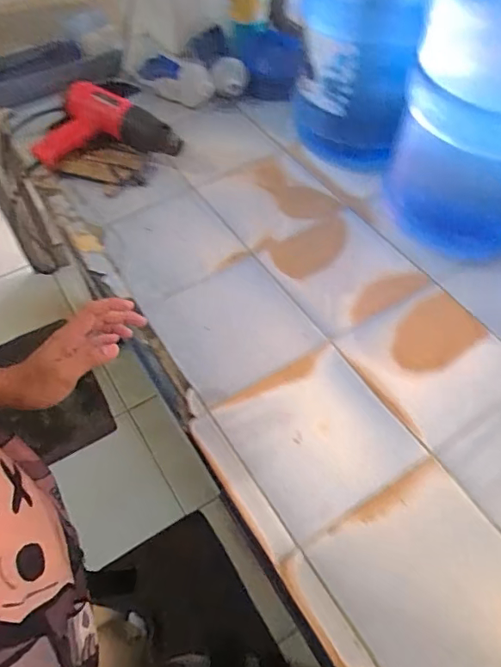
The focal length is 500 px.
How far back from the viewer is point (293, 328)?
72.8 cm

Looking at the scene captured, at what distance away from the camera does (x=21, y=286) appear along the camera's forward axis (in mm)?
1910

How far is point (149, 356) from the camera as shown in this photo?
2.335ft

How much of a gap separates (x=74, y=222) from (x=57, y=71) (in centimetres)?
41.7

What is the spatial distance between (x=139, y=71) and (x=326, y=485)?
93.6 centimetres

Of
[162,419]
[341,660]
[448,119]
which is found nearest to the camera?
[341,660]

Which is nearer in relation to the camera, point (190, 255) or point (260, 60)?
point (190, 255)

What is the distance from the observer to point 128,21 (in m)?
1.228

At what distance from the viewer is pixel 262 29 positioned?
41.64 inches

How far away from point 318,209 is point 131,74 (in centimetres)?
54.5

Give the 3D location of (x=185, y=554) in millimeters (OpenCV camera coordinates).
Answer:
(-182, 620, 1407)

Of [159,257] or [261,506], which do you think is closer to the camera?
[261,506]

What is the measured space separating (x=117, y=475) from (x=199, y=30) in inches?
48.59

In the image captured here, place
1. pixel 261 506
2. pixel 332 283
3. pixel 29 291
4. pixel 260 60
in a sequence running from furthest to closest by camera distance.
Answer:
pixel 29 291, pixel 260 60, pixel 332 283, pixel 261 506

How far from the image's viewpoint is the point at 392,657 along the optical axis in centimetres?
50.2

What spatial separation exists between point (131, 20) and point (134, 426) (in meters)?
1.119

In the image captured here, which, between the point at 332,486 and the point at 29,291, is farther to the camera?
the point at 29,291

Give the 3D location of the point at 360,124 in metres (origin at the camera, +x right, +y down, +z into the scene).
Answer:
(0.185, -0.352, 0.846)

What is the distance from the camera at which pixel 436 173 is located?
72.9 cm

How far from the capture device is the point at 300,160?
0.934 metres

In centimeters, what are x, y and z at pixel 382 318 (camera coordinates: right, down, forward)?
(19.1, -2.2, 72.7)

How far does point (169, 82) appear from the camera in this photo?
1.032 metres

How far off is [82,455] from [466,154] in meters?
1.378
